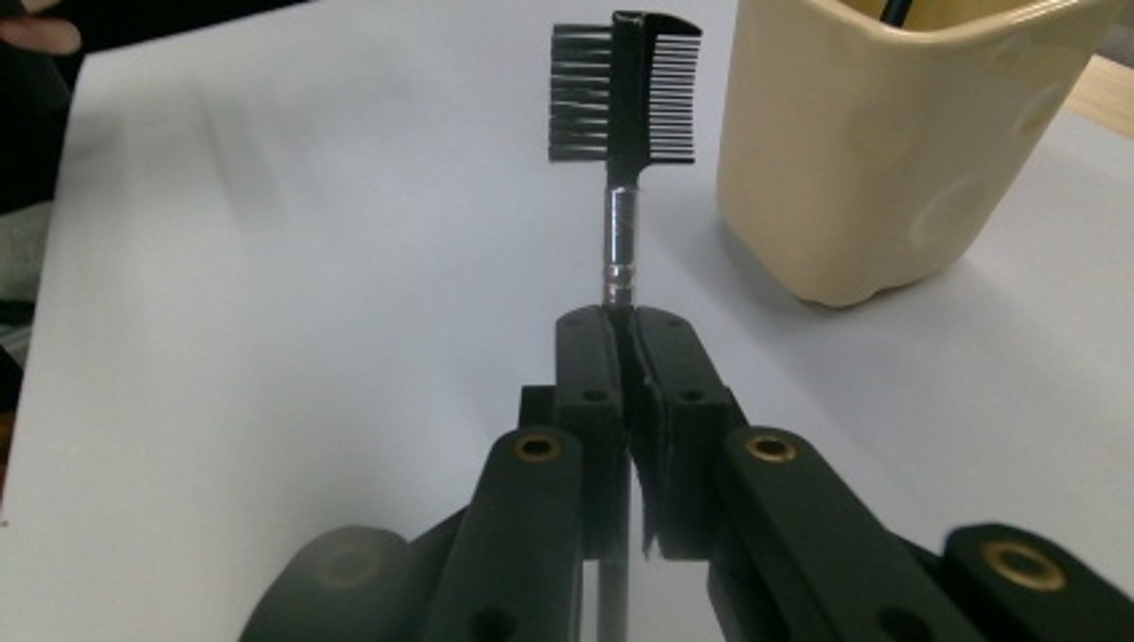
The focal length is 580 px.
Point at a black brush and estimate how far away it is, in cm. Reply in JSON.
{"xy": [624, 65], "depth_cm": 8.6}
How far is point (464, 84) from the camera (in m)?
0.368
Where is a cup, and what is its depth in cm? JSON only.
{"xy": [886, 119], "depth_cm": 15.9}
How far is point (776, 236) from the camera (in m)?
0.220
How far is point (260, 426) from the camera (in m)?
0.222
